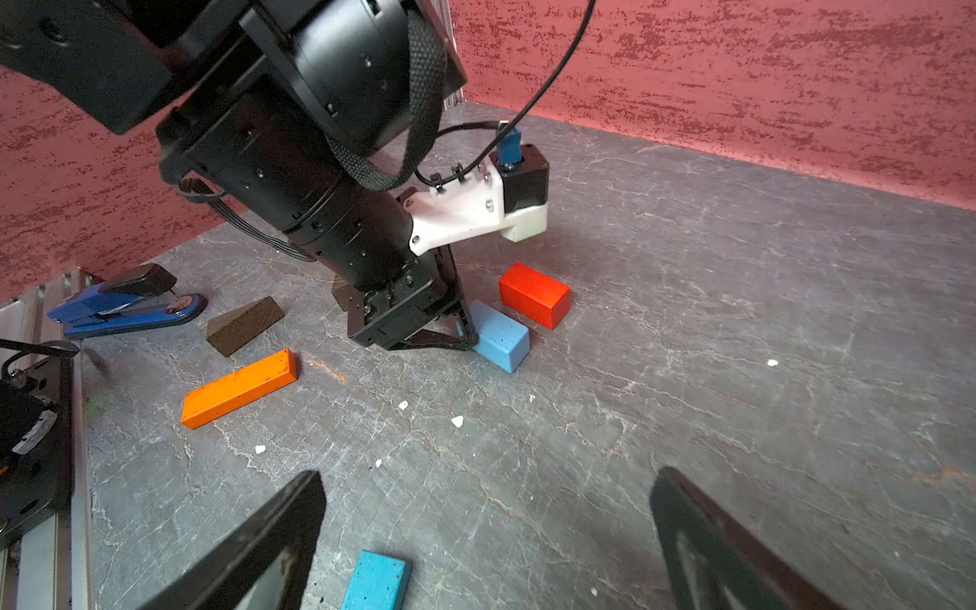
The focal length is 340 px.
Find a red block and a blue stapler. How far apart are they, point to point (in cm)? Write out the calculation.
Red block: pixel (534, 293), depth ≈ 30.0 cm
Blue stapler: pixel (133, 301), depth ≈ 37.3 cm
Offset in the image plane ≈ 42.6 cm
Depth offset = 37.3 − 30.0 = 7.3 cm
Total distance = √(offset in the image plane² + depth offset²) = √(42.6² + 7.3²) = 43.2 cm
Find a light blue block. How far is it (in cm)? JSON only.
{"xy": [503, 346], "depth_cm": 26.9}
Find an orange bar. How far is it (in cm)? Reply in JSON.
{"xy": [248, 384], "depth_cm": 29.7}
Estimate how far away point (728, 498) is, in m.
0.206
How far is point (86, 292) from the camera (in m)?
0.379
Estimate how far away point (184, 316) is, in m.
0.382
